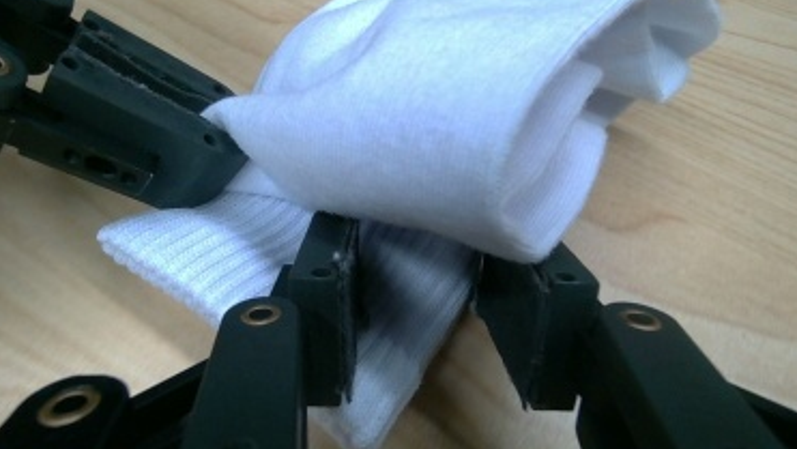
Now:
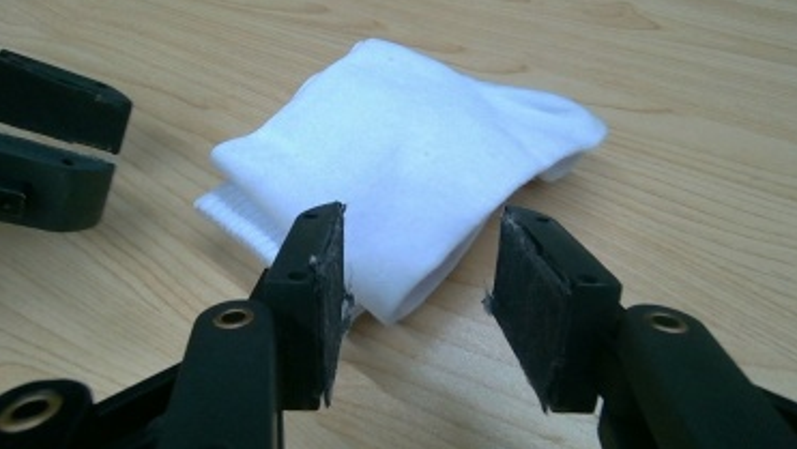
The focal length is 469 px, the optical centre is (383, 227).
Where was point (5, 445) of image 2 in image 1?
on the gripper
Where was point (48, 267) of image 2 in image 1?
[65, 242]
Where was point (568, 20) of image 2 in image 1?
out of view
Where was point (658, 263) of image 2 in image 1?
out of view
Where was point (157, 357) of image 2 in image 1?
hidden
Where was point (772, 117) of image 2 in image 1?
out of view
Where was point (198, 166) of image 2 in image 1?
hidden
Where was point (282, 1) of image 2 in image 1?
out of view
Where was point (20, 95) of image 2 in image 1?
moved
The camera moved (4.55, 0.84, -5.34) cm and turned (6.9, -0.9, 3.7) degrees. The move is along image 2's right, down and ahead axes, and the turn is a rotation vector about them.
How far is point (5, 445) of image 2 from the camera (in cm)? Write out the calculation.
Match in image 1: it moves with the camera, so can't triangulate
Estimated depth ≈ 4.7 cm
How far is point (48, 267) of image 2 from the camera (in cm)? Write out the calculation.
Match in image 1: (65, 242)
Lens distortion: small
Corrected for the turn = (65, 242) rotated by (-6.9, 0.9, -3.7) degrees = (75, 319)
Shift in y = 319 − 267 = 52 px
Pixels from centre = 319 − 227 = 92 px
Depth = (focal length × move down − pixels from centre × move ahead) ÷ shift = (469 × 0.84 − 92 × (-5.34)) ÷ 52 = (393.96 − (-491.28)) ÷ 52 = 885.24 ÷ 52 = 17.0 cm
